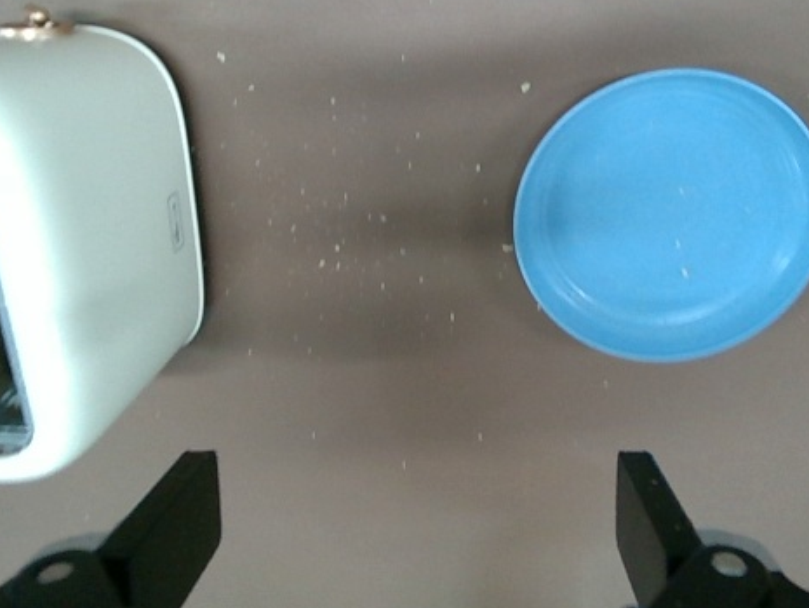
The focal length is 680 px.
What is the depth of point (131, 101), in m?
0.398
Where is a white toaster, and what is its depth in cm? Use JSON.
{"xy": [60, 237], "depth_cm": 32.8}
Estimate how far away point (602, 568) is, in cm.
56.4
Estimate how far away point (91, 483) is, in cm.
57.1
